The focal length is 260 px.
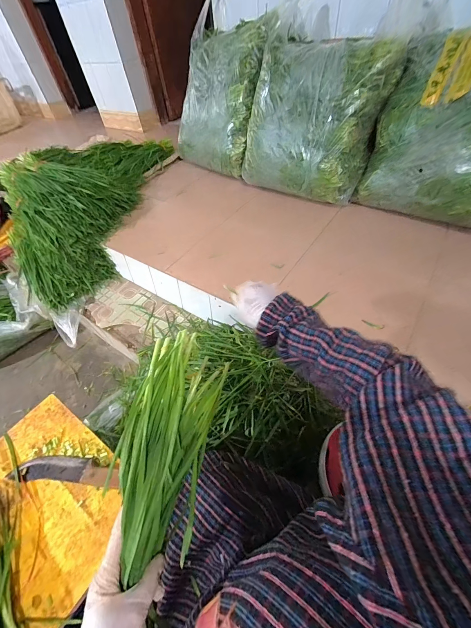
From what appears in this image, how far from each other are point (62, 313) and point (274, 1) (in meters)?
1.738

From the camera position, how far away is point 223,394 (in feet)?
1.913

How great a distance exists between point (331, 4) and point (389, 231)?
100.5cm

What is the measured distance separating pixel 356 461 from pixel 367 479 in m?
0.019

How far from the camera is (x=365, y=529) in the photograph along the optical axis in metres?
0.181

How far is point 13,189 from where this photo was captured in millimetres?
1173

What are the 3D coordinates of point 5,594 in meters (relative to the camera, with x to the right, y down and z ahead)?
(-0.348, 0.424, 0.399)

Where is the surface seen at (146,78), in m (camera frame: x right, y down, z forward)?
(-0.732, -1.937, 2.170)

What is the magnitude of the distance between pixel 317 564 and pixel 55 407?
0.639m

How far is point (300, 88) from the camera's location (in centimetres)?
101.9

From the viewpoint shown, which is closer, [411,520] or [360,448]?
[411,520]

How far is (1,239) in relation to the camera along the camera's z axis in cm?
146.2

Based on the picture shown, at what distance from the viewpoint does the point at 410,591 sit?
0.488ft

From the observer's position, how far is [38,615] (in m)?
0.398

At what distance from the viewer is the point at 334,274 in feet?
4.664

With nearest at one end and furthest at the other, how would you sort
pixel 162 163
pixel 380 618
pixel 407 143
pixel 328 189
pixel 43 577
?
pixel 380 618
pixel 43 577
pixel 407 143
pixel 328 189
pixel 162 163

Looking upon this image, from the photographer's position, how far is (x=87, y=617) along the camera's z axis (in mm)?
251

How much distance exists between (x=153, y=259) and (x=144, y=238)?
17.2cm

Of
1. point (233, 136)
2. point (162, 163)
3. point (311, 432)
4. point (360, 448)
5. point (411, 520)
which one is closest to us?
point (411, 520)

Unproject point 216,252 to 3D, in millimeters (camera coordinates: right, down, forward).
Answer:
(-77, -252, 1072)

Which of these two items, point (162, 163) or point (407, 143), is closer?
point (407, 143)

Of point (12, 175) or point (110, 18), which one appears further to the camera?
point (110, 18)

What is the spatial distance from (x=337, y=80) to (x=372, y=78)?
11.8 cm
